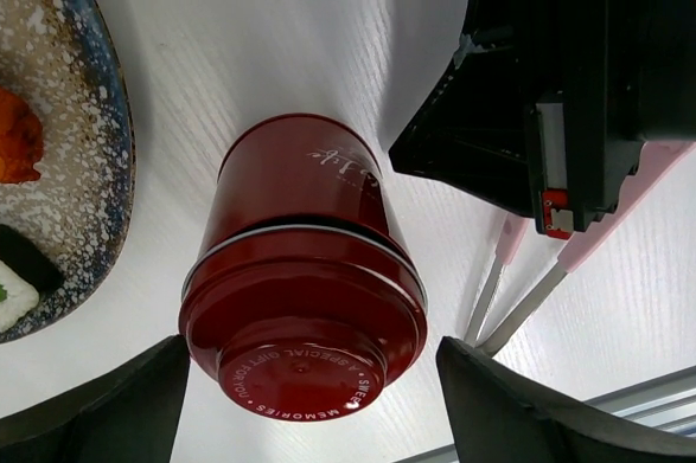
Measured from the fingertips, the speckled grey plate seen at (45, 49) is 165 mm away.
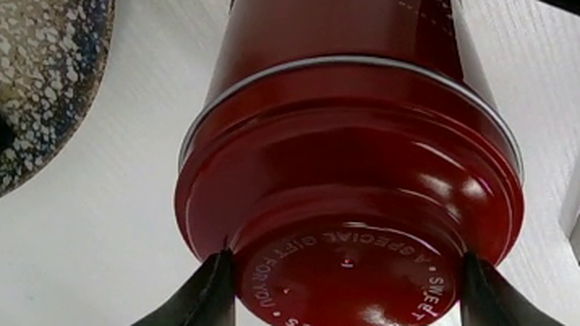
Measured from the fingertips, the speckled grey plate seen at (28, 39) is 156 mm away.
